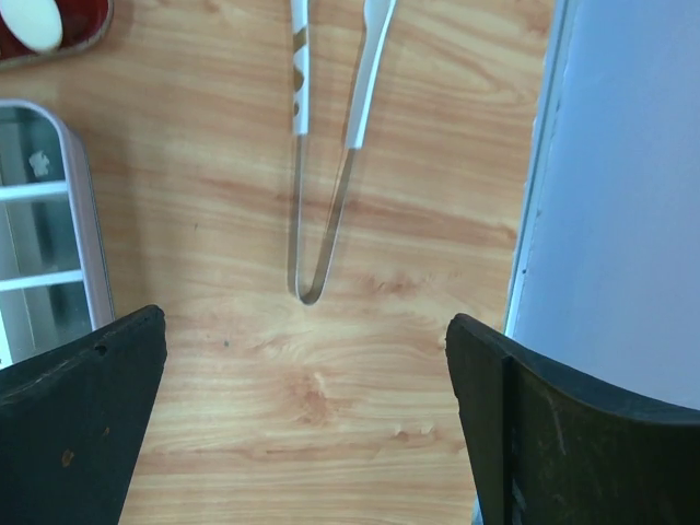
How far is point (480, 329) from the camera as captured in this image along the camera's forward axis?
0.120m

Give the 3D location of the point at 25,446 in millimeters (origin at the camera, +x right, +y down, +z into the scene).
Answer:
(-55, 31, 76)

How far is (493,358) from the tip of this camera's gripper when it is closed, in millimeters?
63

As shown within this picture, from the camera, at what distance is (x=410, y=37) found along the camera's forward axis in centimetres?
34.3

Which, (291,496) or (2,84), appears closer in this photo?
(2,84)

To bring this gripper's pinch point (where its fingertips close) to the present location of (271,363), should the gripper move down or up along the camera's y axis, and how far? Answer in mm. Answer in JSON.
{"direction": "down", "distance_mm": 55}

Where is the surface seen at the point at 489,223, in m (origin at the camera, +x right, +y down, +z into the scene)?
(0.112, -0.031, 0.384)

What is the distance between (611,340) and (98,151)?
1.253ft

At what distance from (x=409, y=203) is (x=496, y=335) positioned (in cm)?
24.9

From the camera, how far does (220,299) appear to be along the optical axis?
314 millimetres

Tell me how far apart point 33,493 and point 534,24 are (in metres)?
0.429

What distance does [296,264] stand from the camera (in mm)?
331

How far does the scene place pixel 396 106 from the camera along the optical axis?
0.345 metres

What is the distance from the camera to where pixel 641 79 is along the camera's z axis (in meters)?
0.365

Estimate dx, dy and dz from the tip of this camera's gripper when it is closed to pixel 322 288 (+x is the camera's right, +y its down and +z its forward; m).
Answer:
(-0.006, 0.001, 0.190)

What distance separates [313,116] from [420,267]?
0.453 ft

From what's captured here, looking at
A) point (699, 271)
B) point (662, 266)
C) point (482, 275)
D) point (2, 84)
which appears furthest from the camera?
point (482, 275)

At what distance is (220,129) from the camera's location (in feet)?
0.992

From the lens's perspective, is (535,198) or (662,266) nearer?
(662,266)

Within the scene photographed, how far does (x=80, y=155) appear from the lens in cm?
25.5

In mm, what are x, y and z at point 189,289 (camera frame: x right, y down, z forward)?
(-106, 18, 306)

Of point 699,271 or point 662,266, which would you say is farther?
point 662,266

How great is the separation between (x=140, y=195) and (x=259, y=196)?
0.076 metres

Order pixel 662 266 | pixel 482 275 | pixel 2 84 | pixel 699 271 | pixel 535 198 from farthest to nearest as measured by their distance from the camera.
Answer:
pixel 535 198 > pixel 482 275 > pixel 662 266 > pixel 699 271 > pixel 2 84

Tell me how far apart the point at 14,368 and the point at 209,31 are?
26.4 centimetres

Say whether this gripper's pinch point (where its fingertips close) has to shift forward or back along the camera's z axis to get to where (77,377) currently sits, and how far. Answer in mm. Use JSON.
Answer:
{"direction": "back", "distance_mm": 56}

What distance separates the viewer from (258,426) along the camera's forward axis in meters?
0.333
